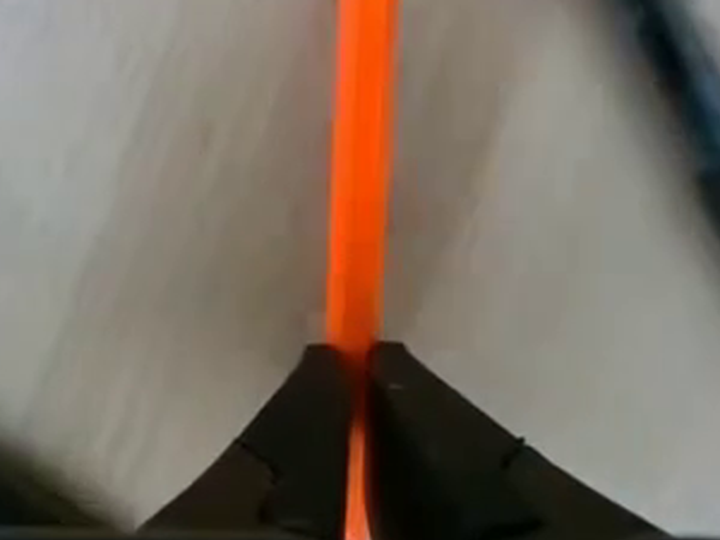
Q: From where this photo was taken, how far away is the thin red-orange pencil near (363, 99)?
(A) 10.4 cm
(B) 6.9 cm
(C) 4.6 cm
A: A
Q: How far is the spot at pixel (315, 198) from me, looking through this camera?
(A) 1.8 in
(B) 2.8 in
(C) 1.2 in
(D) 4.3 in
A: D
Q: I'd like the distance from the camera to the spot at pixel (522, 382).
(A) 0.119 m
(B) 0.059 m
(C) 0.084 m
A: A
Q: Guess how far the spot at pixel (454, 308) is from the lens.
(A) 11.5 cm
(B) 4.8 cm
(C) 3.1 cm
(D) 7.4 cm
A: A
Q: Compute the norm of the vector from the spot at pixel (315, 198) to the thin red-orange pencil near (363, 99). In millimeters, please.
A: 15 mm
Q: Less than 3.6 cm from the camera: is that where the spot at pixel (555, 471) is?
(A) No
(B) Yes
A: A
